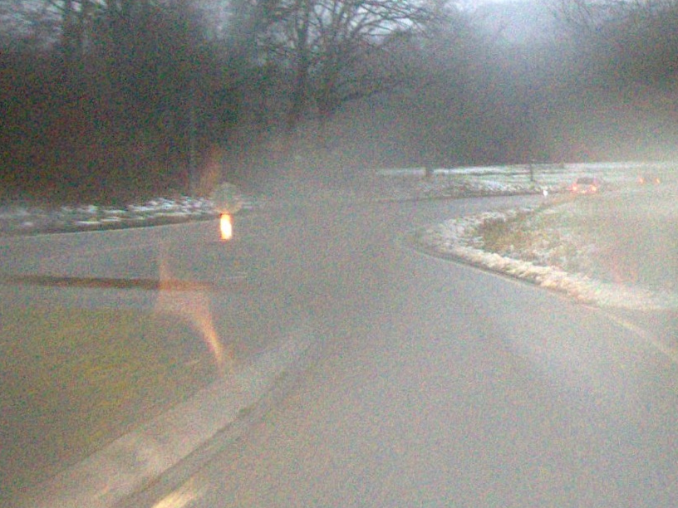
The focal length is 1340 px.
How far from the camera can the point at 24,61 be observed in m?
49.9

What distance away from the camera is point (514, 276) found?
23403 mm

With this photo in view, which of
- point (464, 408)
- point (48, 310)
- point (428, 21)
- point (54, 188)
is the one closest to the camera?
point (464, 408)

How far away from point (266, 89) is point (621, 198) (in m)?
25.5

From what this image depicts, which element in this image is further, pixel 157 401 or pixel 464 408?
pixel 464 408

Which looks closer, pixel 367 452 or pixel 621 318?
pixel 367 452

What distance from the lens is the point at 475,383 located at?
10.6 m

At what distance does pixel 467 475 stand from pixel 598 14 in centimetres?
4180

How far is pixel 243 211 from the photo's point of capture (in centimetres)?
2835

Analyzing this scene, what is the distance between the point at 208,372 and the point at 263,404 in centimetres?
84

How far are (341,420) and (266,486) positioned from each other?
184 centimetres

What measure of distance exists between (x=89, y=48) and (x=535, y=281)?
30.7 m

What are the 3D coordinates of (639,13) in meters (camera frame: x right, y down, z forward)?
(10.60, -8.10, 46.40)

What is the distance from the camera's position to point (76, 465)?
22.2 ft

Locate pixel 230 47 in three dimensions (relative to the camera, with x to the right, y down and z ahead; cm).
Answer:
(-599, -1099, 7538)

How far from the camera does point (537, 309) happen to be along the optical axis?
1724 cm

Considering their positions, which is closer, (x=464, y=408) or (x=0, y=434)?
(x=0, y=434)

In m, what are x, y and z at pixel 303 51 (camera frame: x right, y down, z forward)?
(-1.87, -10.23, 71.34)

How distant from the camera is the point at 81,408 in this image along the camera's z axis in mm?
8432

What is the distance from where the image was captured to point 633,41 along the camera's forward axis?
47.6m

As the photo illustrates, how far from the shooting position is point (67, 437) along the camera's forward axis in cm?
741

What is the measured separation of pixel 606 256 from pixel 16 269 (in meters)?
13.1

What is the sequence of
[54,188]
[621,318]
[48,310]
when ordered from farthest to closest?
[54,188] → [621,318] → [48,310]
